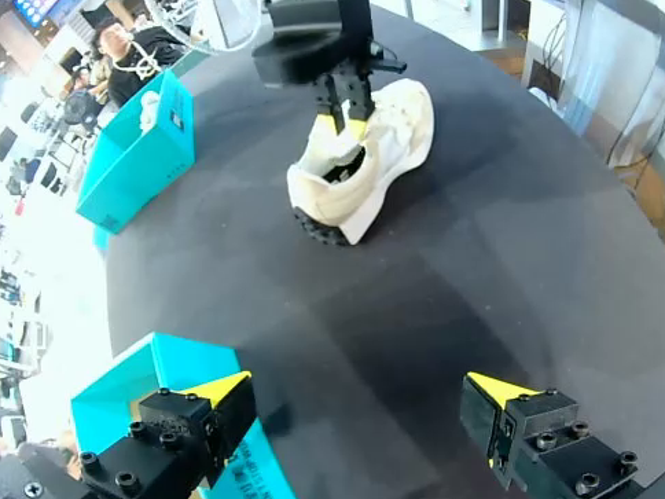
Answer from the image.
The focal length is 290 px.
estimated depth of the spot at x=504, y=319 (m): 0.28
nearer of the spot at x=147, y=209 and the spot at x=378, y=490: spot at x=378, y=490
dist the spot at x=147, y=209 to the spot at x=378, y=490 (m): 0.68
